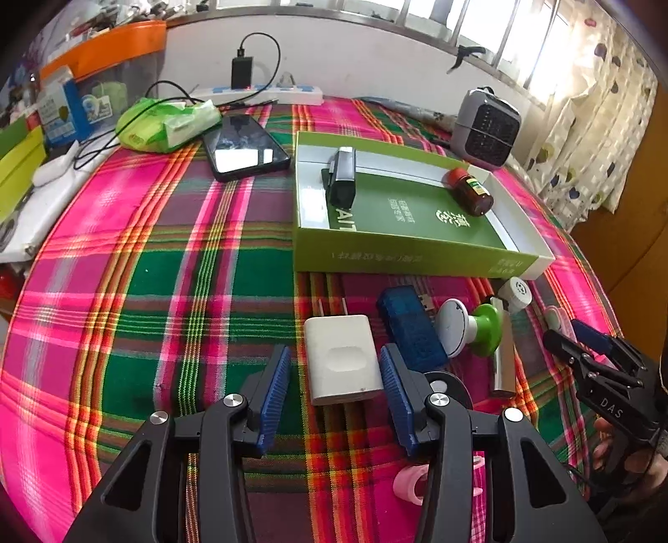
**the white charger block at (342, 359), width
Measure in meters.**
0.031 m.

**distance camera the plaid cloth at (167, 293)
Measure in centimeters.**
13.1 cm.

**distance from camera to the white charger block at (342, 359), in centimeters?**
10.9 cm.

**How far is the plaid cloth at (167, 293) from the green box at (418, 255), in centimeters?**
15.4 cm.

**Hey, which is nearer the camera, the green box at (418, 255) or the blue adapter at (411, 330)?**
The blue adapter.

